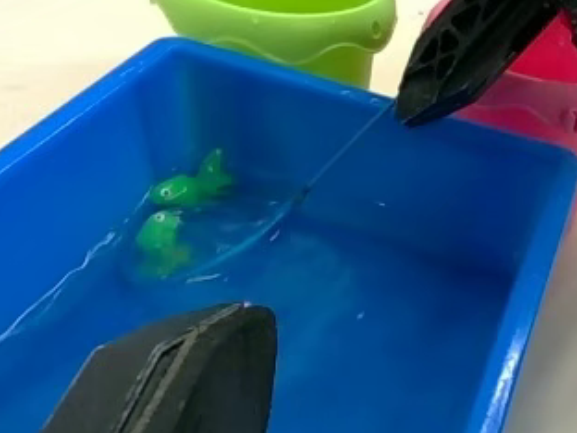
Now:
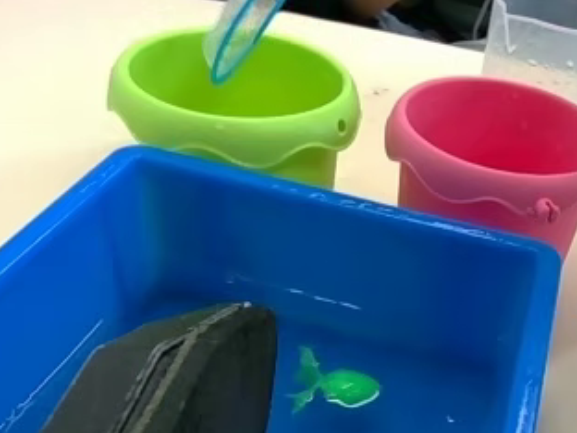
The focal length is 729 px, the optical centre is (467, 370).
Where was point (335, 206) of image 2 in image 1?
[364, 104]
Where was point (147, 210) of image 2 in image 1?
[181, 101]
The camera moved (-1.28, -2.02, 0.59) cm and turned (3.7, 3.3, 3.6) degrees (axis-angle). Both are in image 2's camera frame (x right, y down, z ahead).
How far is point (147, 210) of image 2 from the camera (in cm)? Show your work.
In image 1: (181, 101)
Lens distortion: small
Corrected for the turn = (181, 101) rotated by (-3.7, -3.3, -3.6) degrees = (123, 167)
Disparity in y = 167 - 210 = -43 px
Pixels from centre = 167 - 370 = -203 px
Depth = (focal length · move down - pixels from centre · move ahead) / disparity = (729 · (-2.02) - (-203) · 0.59) / (-43) = (-1472.58 - (-119.77)) / (-43) = -1352.81 / (-43) = 31.5 cm
